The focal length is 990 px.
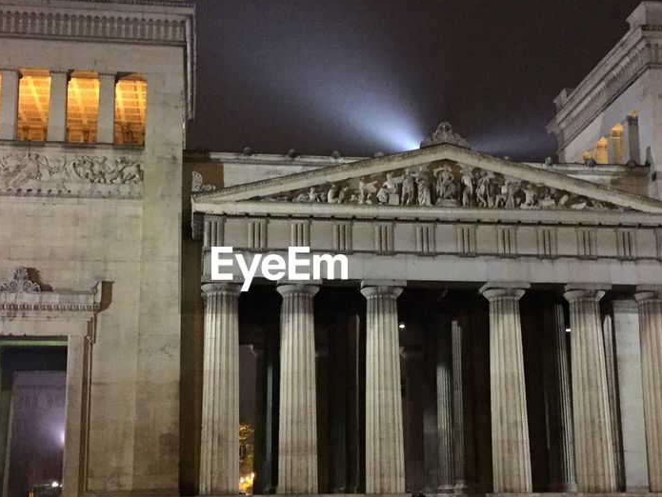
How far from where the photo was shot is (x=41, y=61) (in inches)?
1690

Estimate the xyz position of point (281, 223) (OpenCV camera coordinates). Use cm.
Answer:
(-196, -100, 3925)

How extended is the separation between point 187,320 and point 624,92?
81.4 ft

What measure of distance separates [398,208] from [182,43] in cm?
1260

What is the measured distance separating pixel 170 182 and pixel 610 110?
78.2 feet

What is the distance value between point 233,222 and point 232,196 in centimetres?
104

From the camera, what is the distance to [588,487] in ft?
125

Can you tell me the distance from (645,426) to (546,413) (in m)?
5.02

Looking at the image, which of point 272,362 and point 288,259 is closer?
point 288,259

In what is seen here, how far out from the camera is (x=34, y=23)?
43.0 m

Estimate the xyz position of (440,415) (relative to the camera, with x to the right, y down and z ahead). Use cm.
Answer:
(514, 784, 4607)

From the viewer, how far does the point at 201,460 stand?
37.7m

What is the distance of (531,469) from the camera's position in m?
42.9

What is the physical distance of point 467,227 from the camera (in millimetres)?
40116

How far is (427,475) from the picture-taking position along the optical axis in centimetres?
4710

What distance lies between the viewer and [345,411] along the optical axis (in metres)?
43.9

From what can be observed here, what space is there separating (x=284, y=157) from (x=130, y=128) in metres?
9.81

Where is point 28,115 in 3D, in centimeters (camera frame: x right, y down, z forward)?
(-1407, -617, 4651)

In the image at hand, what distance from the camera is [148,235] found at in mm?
40916
